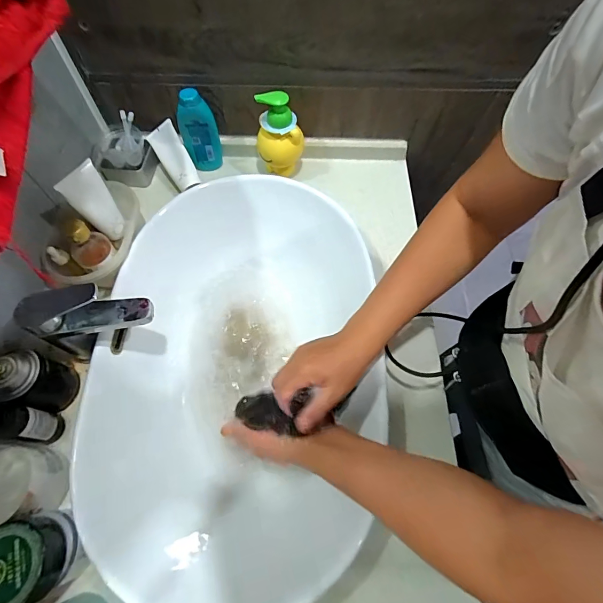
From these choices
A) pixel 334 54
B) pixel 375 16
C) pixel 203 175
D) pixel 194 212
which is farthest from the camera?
pixel 203 175

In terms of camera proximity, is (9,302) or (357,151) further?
(357,151)

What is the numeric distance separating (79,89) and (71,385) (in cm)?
47.8

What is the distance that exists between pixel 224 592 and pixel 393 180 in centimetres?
66.2

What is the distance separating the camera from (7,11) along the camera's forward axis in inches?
10.92

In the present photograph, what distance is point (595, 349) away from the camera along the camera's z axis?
267 millimetres

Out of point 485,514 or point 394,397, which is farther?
point 394,397

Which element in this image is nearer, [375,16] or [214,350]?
[375,16]

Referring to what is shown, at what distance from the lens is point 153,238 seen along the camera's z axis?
0.596 meters

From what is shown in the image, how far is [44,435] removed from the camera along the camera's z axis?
1.532ft

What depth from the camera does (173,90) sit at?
0.592 m

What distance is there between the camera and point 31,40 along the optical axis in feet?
0.970

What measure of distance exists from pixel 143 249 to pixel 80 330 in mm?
190

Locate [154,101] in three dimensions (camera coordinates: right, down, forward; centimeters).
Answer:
(-26.7, -36.4, 61.2)

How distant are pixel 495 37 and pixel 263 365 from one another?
0.613 meters

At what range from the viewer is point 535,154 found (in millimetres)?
282

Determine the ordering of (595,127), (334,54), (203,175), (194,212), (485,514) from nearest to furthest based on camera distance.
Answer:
(595,127), (485,514), (334,54), (194,212), (203,175)

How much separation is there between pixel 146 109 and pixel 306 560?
2.367ft

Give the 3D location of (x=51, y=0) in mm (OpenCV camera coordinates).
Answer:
(-249, -299, 316)

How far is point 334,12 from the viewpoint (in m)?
0.479

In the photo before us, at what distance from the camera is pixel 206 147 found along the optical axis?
64.9cm

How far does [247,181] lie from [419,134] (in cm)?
34.7

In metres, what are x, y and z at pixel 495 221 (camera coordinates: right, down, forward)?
(0.204, -0.088, 0.393)
